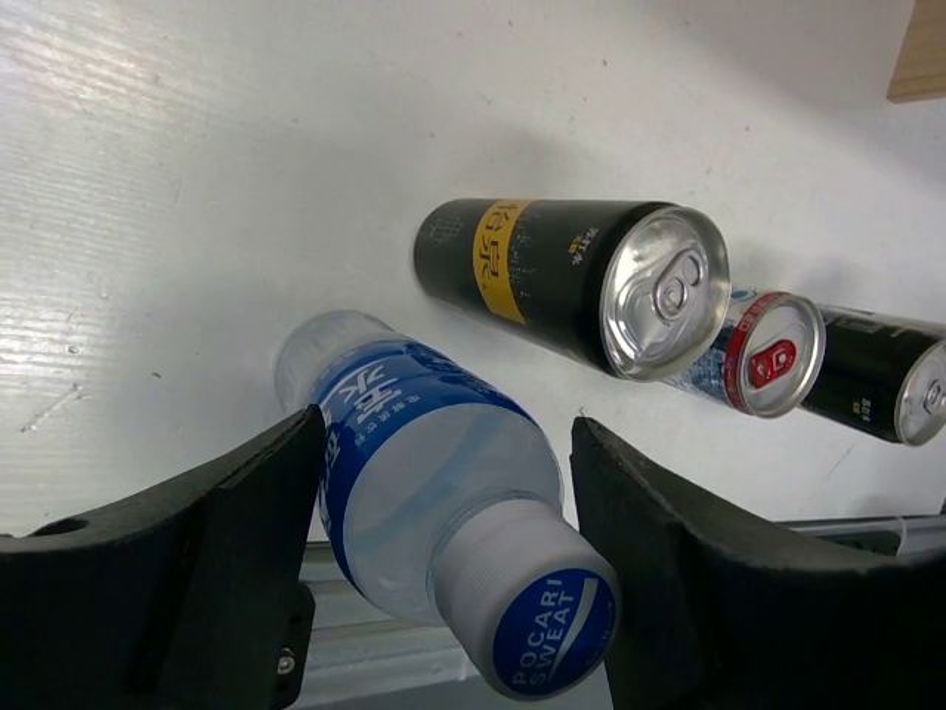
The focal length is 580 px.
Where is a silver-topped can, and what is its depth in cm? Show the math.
Pixel: (760, 366)
Opposite edges: (730, 406), (772, 292)
Apparent size = √((772 − 730)² + (406 − 292)²) = 121 px
Real size ≈ 4.8 cm
Depth = focal length × real size ÷ apparent size = 580 × 4.8 ÷ 121 = 23.0 cm
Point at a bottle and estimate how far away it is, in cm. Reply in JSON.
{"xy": [448, 531], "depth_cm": 11.1}
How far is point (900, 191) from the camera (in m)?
0.468
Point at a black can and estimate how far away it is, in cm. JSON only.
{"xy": [618, 284], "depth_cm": 17.0}
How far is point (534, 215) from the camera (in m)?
0.208
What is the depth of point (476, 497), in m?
0.117
